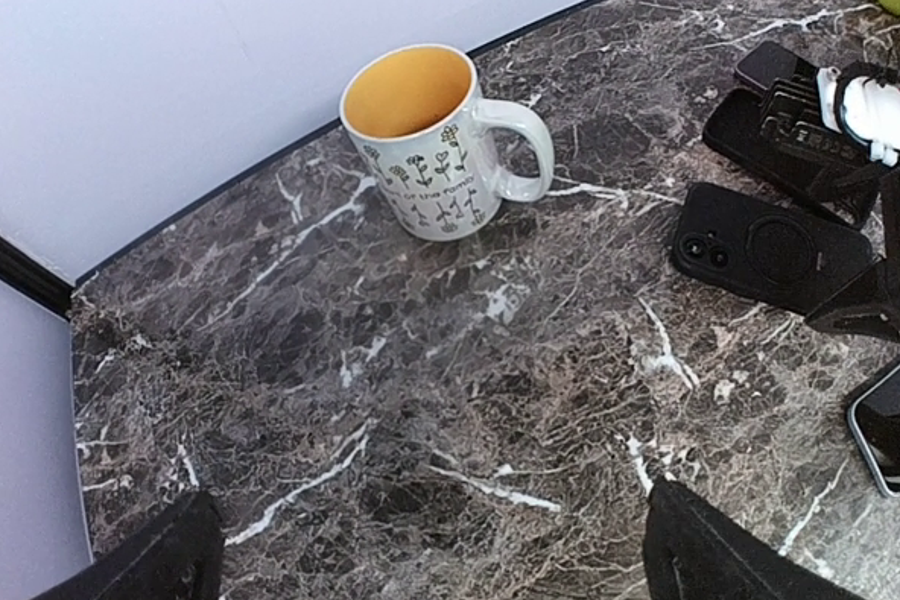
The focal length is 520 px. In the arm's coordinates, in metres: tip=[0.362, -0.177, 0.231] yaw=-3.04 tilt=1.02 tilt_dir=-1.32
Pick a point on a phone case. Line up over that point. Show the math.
Phone case: at (780, 257)
Going straight down, the gripper lands at: (525, 537)
Offset right in the picture ≈ 0.193 m
Offset up in the picture ≈ 0.147 m
Picture right, in the arm's axes = (cos(yaw), sin(yaw)) = (cos(-3.04), sin(-3.04)) = (-0.995, -0.101)
Picture up, in the arm's axes = (-sin(yaw), cos(yaw)) = (0.101, -0.995)
Move = offset right × picture right + offset up × picture up = 0.193 × (-0.995, -0.101) + 0.147 × (0.101, -0.995) = (-0.177, -0.166) m
Target = tip + move = (0.362, -0.177) + (-0.177, -0.166) = (0.185, -0.343) m
Length of the move = √((-0.177)² + (-0.166)²) = 0.243 m
Lined up before the move (within 0.02 m)? 0.243 ≥ 0.02, so no
